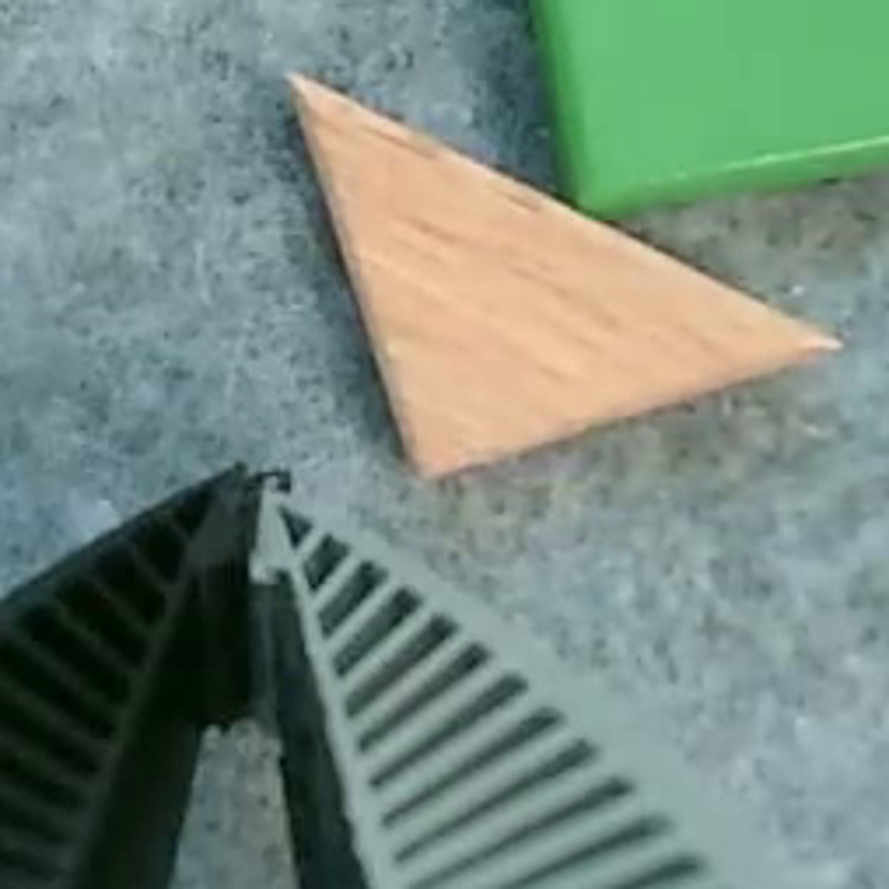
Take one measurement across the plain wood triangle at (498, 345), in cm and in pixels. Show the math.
Physical span ≈ 2.4 cm
Opposite edges: (435, 475), (566, 208)
Span in pixels = √((566 - 435)² + (475 - 208)²) = 297 px
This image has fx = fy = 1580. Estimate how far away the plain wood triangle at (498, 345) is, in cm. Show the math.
Distance from the camera = focal length · physical span / span in pixels = 1580 · 2.4 / 297 = 12.8 cm
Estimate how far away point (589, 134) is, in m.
0.126
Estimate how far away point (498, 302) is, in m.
0.126
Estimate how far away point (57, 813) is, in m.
0.091
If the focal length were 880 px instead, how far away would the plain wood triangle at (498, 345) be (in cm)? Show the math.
Distance from the camera = focal length · physical span / span in pixels = 880 · 2.4 / 297 = 7.1 cm
